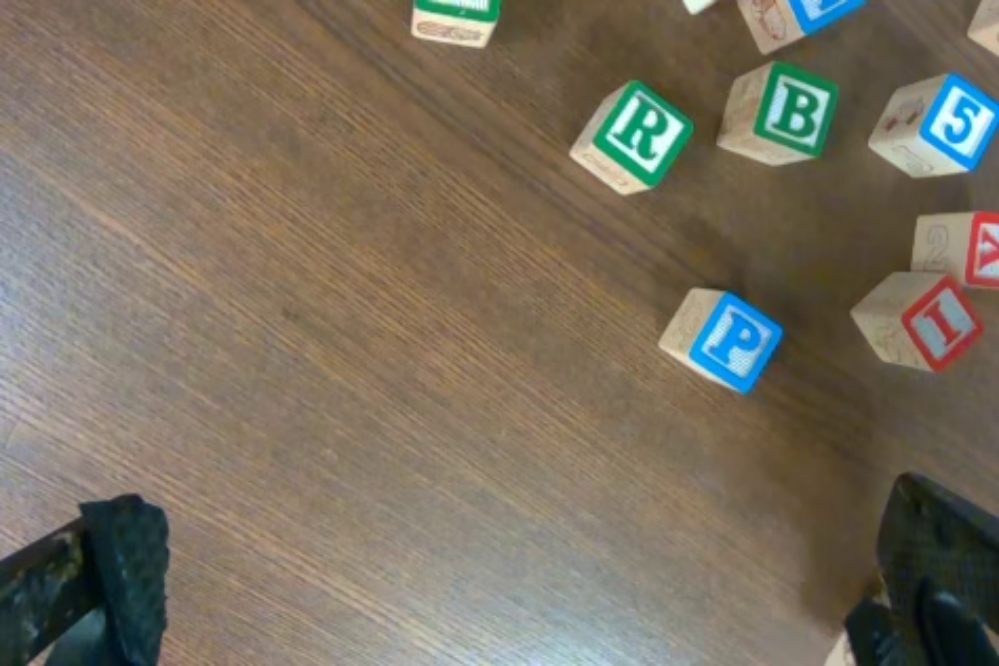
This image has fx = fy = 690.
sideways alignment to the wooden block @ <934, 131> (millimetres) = right: 175
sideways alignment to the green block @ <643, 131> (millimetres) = right: 53
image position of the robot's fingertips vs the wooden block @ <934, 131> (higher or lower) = lower
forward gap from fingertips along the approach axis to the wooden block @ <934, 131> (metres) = 0.20
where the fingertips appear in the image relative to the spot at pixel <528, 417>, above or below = below
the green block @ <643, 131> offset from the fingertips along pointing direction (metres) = 0.18
